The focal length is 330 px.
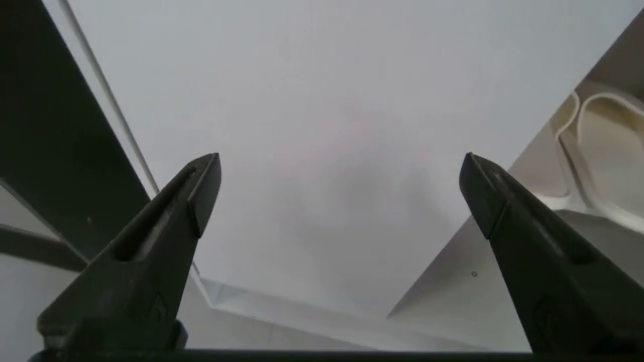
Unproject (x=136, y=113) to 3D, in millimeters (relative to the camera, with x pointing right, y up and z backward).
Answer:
(-183, 67, -326)

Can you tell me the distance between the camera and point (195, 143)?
335 millimetres

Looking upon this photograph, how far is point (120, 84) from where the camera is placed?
0.30 m

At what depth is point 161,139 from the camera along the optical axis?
348 mm

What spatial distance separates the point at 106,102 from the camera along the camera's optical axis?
1.013ft

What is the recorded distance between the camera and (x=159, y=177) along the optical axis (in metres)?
0.40

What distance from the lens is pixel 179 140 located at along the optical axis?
1.119 feet

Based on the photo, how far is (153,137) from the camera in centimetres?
34.8

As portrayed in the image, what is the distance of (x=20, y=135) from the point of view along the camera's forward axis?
0.40 m

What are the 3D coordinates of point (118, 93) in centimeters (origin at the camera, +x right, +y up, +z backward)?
(-19.2, 8.3, -31.0)
